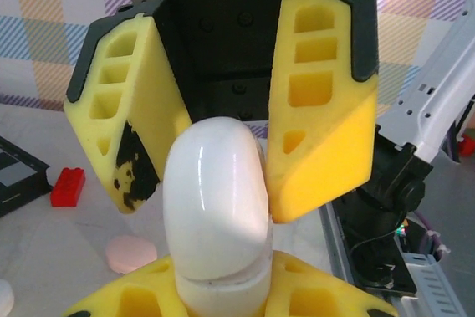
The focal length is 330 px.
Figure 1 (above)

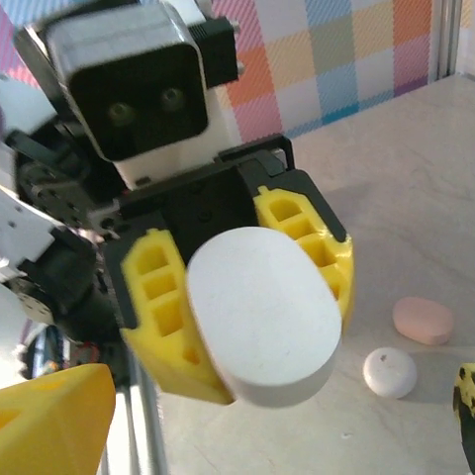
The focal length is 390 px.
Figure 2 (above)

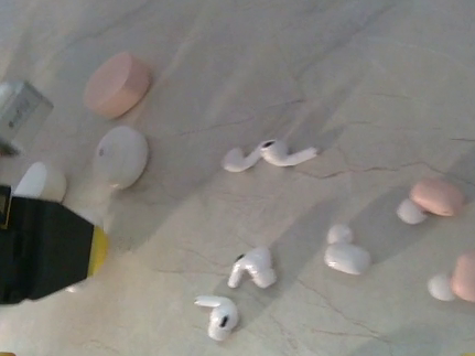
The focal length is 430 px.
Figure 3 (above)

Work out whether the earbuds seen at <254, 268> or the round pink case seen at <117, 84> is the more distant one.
The round pink case

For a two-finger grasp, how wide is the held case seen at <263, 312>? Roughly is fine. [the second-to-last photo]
4 centimetres

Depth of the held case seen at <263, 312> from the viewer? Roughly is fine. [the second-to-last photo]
11 centimetres

